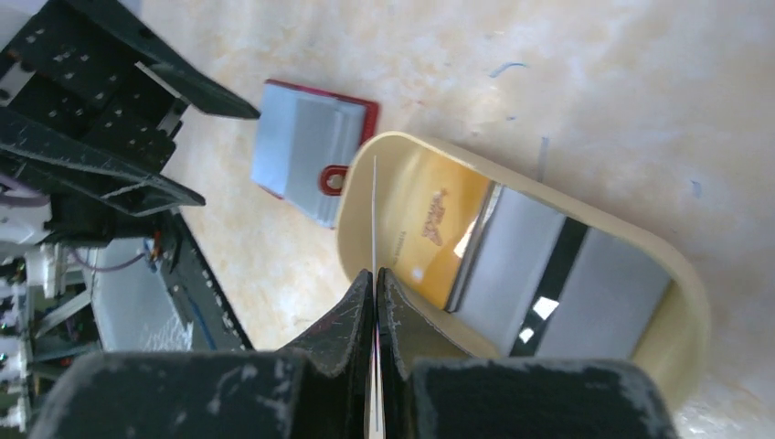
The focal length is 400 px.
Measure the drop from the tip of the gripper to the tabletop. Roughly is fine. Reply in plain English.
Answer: To bring its tips level with the tabletop, the hand must descend 99 mm.
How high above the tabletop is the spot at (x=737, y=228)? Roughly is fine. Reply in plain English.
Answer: Relative to the tabletop, the height of the spot at (x=737, y=228) is 0 mm.
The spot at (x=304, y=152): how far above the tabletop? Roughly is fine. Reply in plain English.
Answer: Relative to the tabletop, the height of the spot at (x=304, y=152) is 15 mm.
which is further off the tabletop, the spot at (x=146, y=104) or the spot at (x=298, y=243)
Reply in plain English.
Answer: The one that's higher is the spot at (x=146, y=104).
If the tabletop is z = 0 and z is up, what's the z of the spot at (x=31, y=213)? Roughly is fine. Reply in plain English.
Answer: Relative to the tabletop, the height of the spot at (x=31, y=213) is 159 mm.
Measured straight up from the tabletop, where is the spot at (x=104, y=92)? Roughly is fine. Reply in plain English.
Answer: Measured up from the tabletop, the spot at (x=104, y=92) is at 144 mm.
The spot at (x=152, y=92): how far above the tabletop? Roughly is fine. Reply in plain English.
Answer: Measured up from the tabletop, the spot at (x=152, y=92) is at 116 mm.
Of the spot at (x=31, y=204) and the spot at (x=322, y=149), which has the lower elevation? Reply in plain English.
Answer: The one that's lower is the spot at (x=322, y=149).
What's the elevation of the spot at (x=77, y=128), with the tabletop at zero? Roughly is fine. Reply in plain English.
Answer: The spot at (x=77, y=128) is 158 mm above the tabletop.
